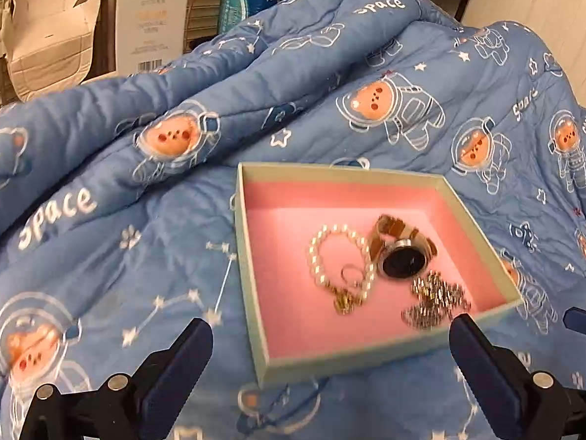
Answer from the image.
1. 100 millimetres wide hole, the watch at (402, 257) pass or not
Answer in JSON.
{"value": true}
